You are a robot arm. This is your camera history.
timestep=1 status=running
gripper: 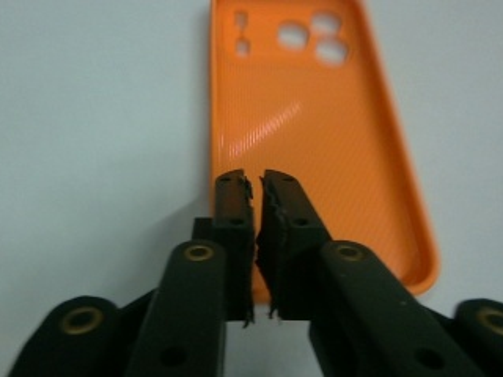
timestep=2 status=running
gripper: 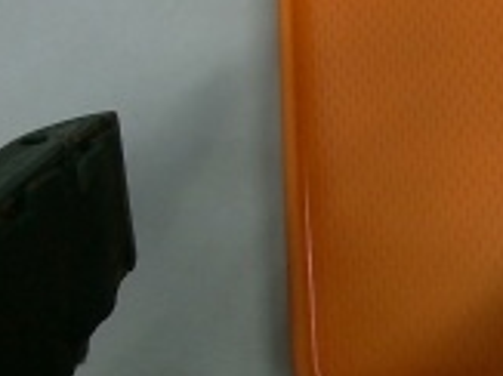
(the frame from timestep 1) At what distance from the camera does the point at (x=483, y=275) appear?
0.126 m
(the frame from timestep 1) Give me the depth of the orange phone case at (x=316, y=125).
0.147 m
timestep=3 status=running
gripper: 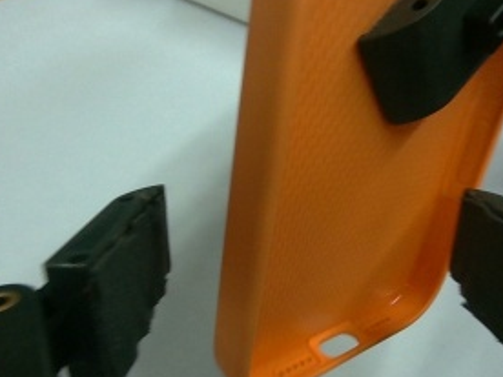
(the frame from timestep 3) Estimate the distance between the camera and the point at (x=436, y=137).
0.106 m
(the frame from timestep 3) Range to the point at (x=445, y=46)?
0.070 m
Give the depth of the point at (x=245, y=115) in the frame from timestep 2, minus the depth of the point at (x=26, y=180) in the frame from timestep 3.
-0.091 m
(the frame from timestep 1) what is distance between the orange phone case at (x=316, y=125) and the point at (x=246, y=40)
0.057 m
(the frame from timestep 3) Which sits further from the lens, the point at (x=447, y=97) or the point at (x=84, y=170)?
The point at (x=84, y=170)
